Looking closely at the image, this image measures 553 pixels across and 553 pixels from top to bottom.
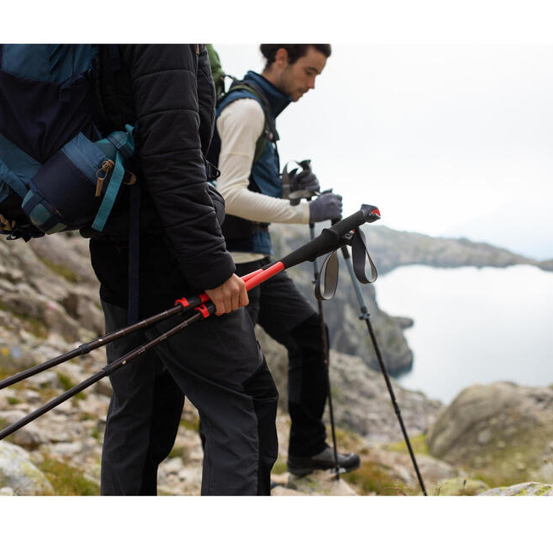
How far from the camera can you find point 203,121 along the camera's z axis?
6.88ft

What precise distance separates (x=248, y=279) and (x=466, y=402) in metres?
12.4

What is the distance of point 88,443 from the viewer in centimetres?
581

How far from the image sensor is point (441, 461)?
1093cm

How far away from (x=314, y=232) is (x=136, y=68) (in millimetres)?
2232

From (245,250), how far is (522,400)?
38.0ft

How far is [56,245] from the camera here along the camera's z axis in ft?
47.2

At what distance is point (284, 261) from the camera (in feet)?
8.42

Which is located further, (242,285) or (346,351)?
(346,351)

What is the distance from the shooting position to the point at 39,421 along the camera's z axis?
5951 mm

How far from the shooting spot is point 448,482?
4.58m

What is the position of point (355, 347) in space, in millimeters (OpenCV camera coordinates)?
(5042, 4514, 31117)

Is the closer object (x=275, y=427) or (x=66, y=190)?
(x=66, y=190)

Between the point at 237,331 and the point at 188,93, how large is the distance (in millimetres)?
996

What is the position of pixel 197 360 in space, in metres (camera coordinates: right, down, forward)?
(-0.34, 0.36, 2.08)

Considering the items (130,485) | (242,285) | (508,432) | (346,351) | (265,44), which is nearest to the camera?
(242,285)

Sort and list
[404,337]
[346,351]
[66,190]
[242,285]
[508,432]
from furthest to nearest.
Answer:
[404,337] > [346,351] > [508,432] > [242,285] > [66,190]

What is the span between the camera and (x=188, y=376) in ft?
6.99

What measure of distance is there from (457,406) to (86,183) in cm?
1336

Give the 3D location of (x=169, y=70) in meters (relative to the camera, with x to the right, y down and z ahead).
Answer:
(-0.39, -0.75, 1.74)

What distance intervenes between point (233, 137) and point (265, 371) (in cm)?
144

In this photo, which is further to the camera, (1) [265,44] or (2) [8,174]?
(1) [265,44]

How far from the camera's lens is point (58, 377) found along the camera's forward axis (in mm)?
7638
